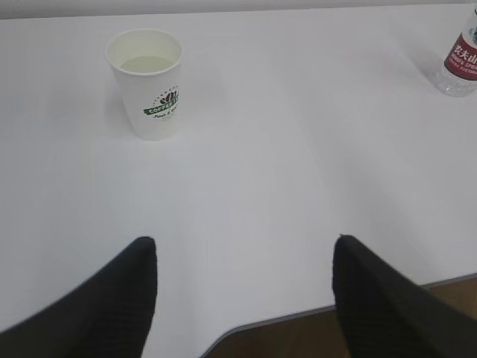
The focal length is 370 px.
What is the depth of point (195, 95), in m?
0.550
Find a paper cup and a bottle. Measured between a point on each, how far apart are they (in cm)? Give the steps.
Paper cup: at (150, 93), depth ~ 41.2 cm
Bottle: at (456, 78), depth ~ 57.9 cm
Offset across the image ~ 44.4 cm
Depth offset = 57.9 - 41.2 = 16.7 cm
Straight-line distance = sqrt(offset across the image**2 + depth offset**2) = sqrt(44.4**2 + 16.7**2) = 47.4 cm
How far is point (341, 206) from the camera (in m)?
0.442
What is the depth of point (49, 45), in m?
0.594
